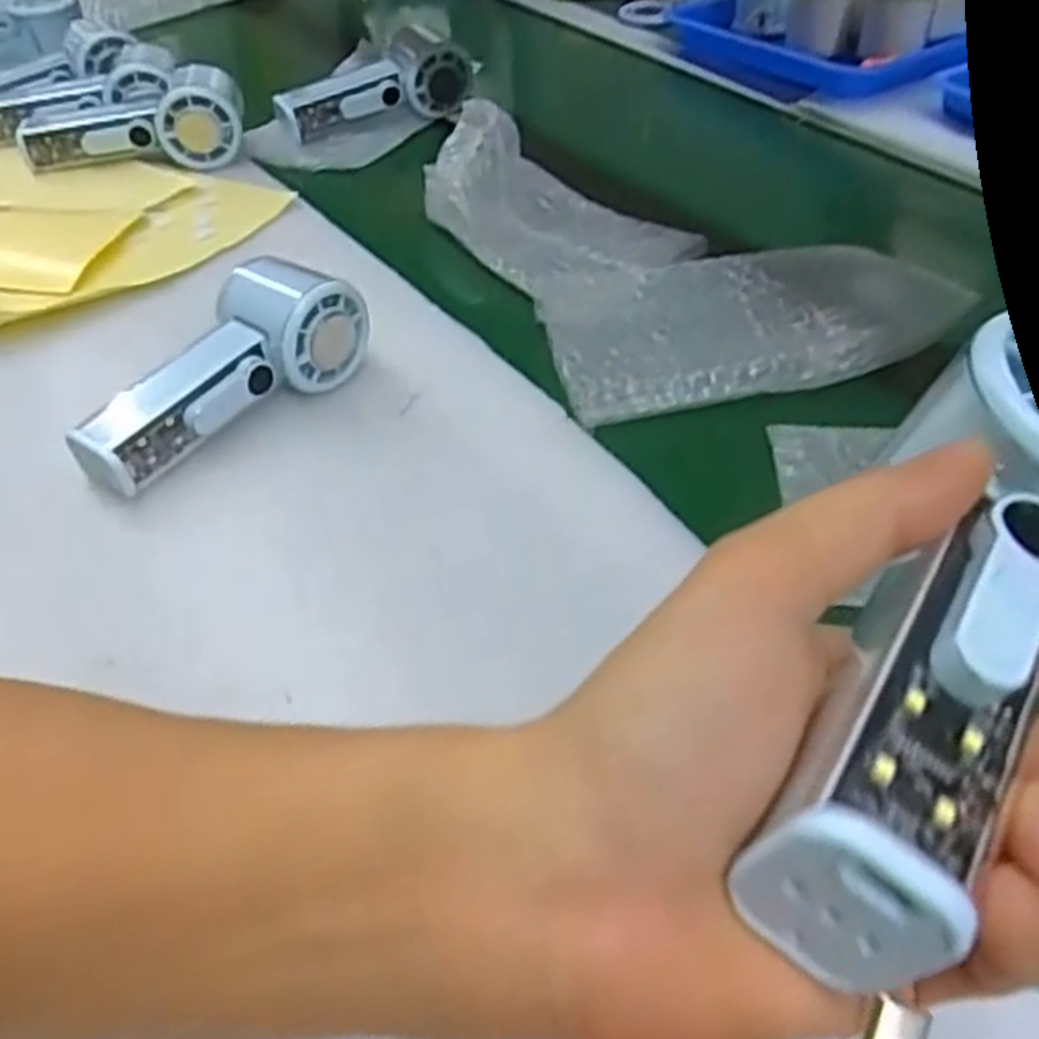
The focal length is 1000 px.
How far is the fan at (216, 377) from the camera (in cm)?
49.2
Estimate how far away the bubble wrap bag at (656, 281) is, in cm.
59.6
